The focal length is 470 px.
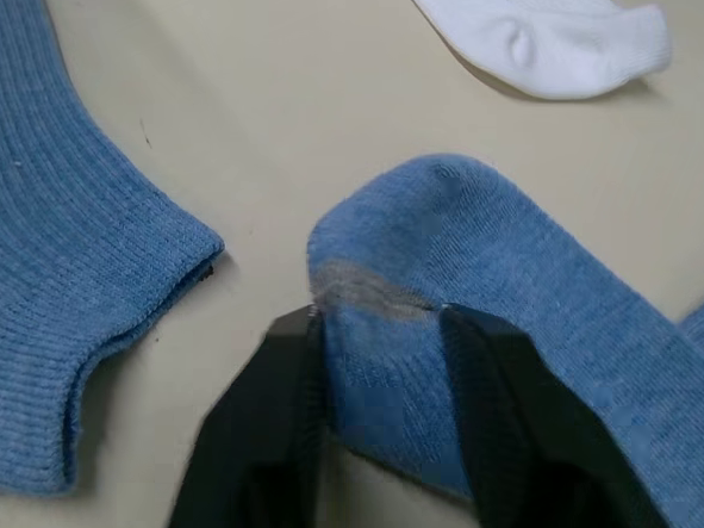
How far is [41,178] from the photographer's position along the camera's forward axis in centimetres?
10.8

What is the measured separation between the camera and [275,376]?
0.229 feet

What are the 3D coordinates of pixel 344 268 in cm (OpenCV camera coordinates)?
(-0.2, 0.1, 10.2)

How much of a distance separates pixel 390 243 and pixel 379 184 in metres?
0.016

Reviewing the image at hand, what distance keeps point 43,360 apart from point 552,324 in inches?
4.29

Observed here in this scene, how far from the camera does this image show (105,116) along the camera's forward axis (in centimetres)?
12.8

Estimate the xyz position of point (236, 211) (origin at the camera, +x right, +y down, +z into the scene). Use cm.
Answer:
(-3.0, -1.3, 12.0)

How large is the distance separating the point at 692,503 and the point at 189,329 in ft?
0.362

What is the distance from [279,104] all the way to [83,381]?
0.317 ft

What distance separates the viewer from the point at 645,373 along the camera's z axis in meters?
0.106

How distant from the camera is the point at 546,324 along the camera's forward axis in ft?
0.364

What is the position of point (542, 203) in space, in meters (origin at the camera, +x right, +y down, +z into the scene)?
(0.059, -0.019, 0.145)

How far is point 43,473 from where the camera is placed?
7.6cm

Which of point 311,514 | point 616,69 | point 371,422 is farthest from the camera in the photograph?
point 616,69

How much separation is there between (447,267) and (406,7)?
0.129 m

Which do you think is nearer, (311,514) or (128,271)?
(311,514)

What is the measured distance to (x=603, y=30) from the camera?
18.7 centimetres

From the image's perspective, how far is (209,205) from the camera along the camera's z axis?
0.119 meters

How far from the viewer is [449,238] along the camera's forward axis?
0.384 ft

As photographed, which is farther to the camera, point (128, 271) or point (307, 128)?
point (307, 128)

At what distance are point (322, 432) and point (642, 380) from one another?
0.244 feet

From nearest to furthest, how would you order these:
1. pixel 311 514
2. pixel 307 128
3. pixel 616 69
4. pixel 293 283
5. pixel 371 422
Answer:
pixel 311 514 → pixel 371 422 → pixel 293 283 → pixel 307 128 → pixel 616 69

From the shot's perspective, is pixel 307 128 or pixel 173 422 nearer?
pixel 173 422
